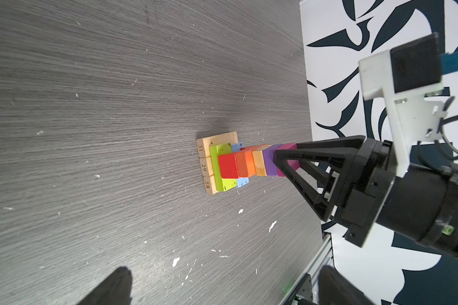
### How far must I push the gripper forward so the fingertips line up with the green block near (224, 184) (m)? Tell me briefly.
It's 0.18 m.

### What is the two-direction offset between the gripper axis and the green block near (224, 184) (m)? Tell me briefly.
Shift 0.01 m to the right and 0.06 m down.

